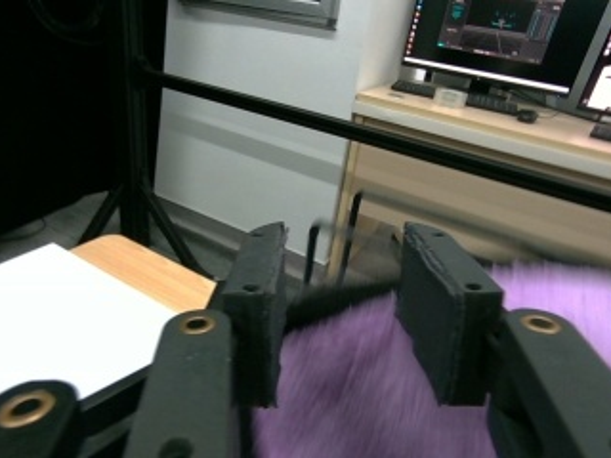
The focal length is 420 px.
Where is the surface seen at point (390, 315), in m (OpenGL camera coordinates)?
(0.026, -0.026, -0.125)

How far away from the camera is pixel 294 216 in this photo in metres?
1.579

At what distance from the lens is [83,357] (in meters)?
0.423

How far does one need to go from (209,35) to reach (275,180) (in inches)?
22.55

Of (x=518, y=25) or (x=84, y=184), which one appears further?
(x=84, y=184)

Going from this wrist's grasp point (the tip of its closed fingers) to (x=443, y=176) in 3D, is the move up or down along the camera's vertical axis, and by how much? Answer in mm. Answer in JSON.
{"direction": "up", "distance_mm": 177}

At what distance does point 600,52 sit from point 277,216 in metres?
1.203

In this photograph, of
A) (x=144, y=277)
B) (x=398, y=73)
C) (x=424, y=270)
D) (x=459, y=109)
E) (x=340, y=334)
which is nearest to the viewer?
(x=424, y=270)

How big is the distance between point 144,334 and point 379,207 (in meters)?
1.119

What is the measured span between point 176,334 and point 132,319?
18.09 inches

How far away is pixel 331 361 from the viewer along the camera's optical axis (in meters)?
0.117

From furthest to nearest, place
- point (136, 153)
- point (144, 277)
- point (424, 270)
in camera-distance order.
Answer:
point (136, 153), point (144, 277), point (424, 270)

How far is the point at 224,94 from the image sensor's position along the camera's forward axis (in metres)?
1.170

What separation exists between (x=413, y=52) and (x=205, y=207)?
3.442ft

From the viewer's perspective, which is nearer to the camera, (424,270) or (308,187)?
(424,270)

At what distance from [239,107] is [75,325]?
833mm

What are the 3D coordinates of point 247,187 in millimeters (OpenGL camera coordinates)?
(-229, 162, -1638)

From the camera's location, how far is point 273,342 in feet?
0.272

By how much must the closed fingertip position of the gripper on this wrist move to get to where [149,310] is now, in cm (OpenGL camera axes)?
(-19.7, -9.0, -38.8)

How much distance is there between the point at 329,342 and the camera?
0.122m

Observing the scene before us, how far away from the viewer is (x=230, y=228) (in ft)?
5.651

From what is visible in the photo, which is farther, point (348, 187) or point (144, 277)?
point (348, 187)

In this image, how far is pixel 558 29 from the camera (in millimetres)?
1346

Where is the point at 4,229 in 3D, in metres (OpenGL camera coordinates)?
(-1.025, -0.004, -1.407)

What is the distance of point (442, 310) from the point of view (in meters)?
0.083

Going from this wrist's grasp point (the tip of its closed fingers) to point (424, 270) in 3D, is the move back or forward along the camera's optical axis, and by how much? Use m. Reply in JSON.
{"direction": "back", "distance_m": 0.020}

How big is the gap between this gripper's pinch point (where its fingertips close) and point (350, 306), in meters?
0.027
